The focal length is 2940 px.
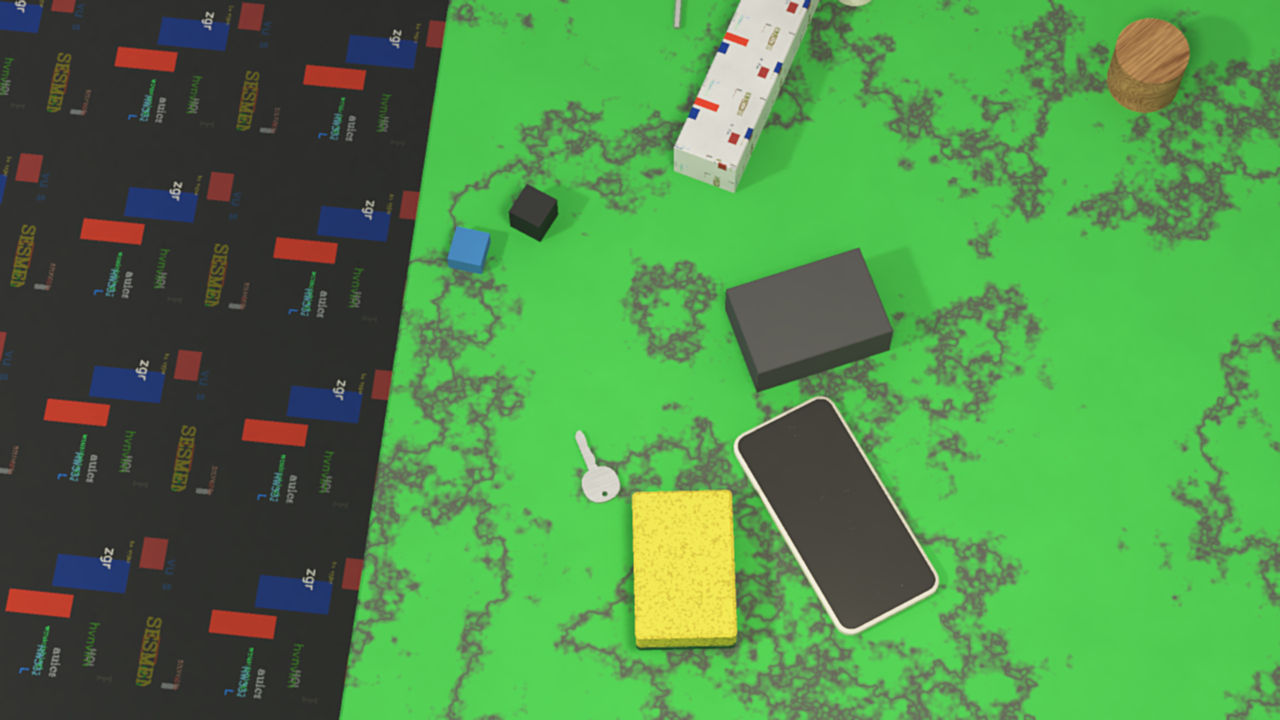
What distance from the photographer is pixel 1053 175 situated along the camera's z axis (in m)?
2.012

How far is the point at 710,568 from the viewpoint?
6.154ft

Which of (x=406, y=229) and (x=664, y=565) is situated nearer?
(x=664, y=565)

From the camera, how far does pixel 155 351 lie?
2.726 m

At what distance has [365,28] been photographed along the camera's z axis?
2.854 m

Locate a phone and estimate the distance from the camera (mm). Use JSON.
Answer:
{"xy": [836, 516], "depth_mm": 1910}

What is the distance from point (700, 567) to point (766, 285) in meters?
0.199

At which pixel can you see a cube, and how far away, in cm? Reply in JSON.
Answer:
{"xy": [533, 212], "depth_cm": 197.6}

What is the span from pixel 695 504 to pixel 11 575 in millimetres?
968

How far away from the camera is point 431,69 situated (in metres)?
2.837

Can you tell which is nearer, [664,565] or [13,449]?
[664,565]

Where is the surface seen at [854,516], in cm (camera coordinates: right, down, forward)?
(14.0, 10.2, 191.0)

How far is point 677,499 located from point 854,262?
0.203 metres

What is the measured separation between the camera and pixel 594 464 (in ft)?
6.331

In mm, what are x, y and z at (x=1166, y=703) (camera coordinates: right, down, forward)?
(335, 219, 1870)

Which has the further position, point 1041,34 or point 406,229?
point 406,229

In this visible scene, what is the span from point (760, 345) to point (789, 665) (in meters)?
0.211

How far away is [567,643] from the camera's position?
188.7 centimetres

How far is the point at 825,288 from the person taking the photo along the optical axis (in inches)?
76.47
